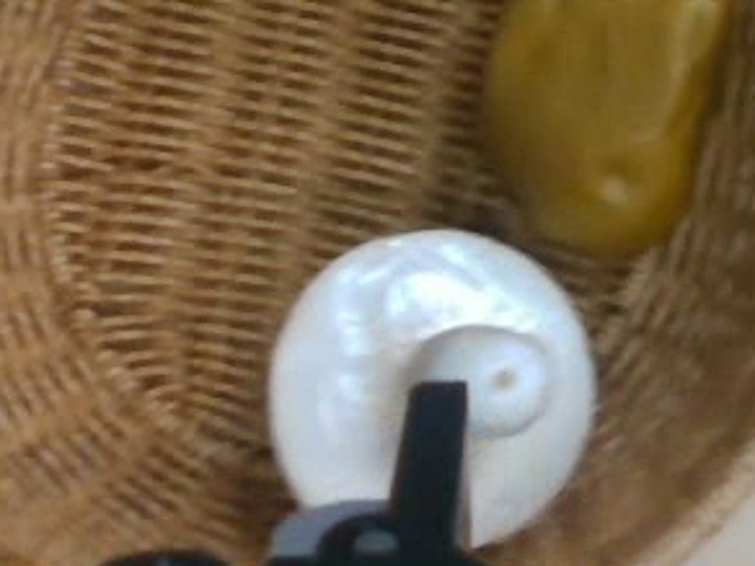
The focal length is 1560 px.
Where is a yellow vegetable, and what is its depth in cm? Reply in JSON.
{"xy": [611, 32], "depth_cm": 36.9}
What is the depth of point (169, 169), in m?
0.422
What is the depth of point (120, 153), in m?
0.423
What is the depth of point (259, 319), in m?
0.412
